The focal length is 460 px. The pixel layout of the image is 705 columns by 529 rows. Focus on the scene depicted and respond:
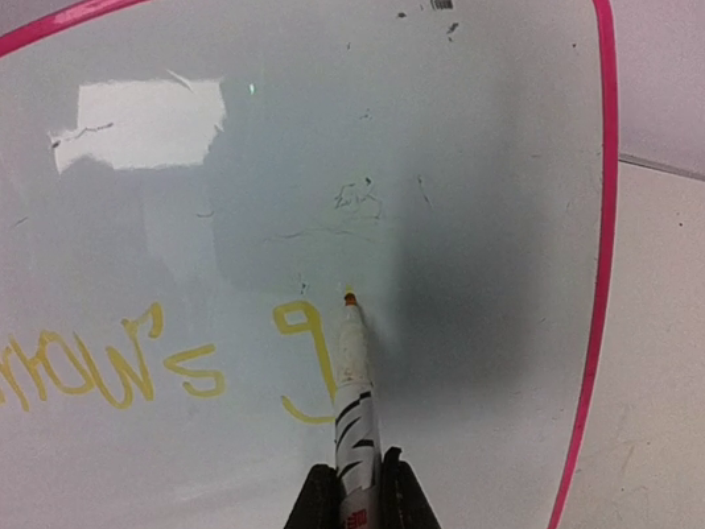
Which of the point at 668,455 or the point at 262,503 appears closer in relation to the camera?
the point at 262,503

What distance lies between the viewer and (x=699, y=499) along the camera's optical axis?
0.23m

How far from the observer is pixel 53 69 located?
0.325ft

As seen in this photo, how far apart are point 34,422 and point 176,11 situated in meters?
0.16

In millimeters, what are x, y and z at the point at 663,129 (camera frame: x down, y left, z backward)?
(-146, -341, -404)

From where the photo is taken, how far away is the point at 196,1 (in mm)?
98

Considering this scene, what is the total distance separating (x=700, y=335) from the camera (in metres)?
0.30

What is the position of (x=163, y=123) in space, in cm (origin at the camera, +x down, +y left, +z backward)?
(-3.8, 5.1, -11.1)

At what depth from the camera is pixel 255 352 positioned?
14.3 cm

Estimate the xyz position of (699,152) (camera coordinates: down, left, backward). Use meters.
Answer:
(-0.127, -0.397, -0.406)

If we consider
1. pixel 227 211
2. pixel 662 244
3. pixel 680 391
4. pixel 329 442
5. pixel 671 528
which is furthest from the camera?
pixel 662 244

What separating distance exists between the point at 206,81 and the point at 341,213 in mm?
52

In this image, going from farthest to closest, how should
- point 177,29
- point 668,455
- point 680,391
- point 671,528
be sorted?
point 680,391, point 668,455, point 671,528, point 177,29

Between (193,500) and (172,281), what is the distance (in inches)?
4.13

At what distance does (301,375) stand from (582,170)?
0.11m

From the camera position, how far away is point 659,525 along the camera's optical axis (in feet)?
0.76

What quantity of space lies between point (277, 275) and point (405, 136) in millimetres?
54

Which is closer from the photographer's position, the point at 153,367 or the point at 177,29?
the point at 177,29

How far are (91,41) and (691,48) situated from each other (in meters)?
0.48

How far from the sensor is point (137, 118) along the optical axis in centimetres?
10.9

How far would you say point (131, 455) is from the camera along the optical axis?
15.7cm

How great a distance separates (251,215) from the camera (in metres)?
0.12

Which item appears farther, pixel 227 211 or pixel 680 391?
pixel 680 391
